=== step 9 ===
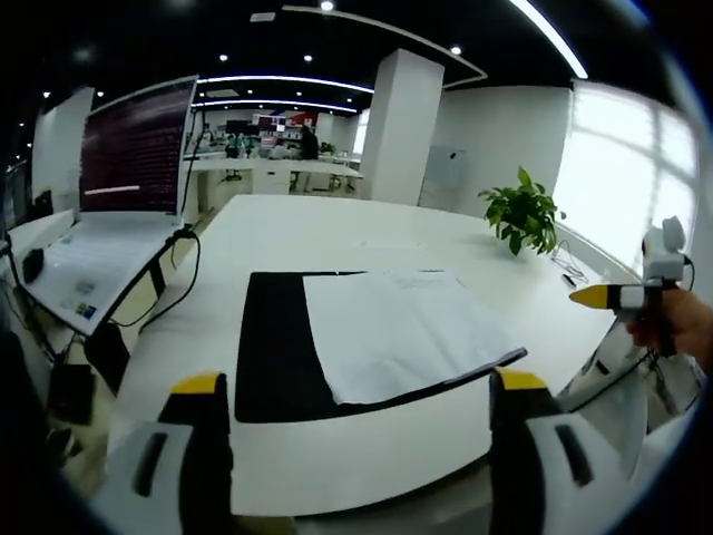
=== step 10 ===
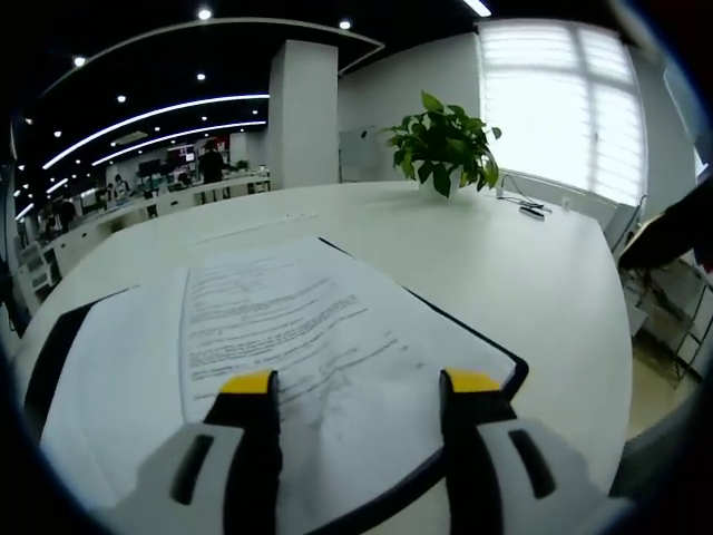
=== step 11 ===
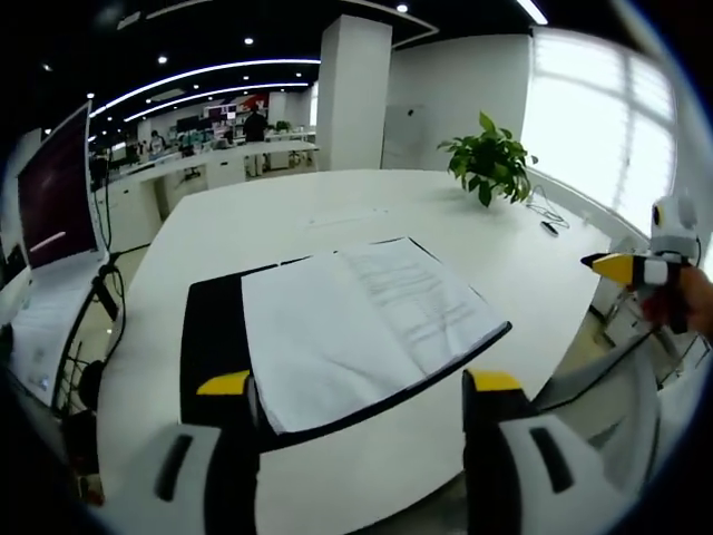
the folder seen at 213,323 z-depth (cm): 30.0
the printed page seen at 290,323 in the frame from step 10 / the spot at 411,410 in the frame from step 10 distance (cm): 10.2
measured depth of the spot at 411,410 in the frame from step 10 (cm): 9.6
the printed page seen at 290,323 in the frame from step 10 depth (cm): 15.9
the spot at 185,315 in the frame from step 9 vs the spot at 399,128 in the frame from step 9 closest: spot at 185,315 in the frame from step 9
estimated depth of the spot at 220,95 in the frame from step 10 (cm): 312.9
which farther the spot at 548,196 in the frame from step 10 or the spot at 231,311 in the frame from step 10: spot at 548,196 in the frame from step 10
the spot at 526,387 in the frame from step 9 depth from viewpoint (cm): 7.4
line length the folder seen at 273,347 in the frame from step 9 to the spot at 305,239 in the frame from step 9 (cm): 39.6
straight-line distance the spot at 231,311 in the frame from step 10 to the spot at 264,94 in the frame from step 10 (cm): 533.8
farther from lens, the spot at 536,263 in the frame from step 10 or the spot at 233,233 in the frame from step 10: spot at 233,233 in the frame from step 10
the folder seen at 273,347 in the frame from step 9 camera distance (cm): 30.5
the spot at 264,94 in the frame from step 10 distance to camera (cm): 360.4
